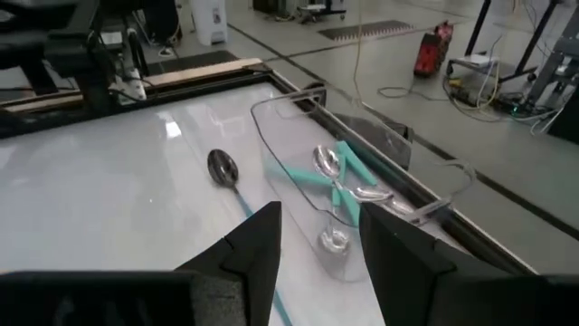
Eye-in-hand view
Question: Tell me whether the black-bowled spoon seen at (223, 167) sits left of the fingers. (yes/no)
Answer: Yes.

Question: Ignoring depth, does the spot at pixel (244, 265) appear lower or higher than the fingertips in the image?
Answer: The spot at pixel (244, 265) is lower in the image.

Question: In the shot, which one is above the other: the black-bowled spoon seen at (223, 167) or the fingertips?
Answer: The black-bowled spoon seen at (223, 167) appears above the fingertips in the shot.

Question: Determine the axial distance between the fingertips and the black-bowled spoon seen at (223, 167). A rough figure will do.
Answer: 0.32 metres in the pointing direction.

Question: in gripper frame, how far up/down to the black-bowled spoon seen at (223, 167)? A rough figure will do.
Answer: You'd move 0.10 metres down.

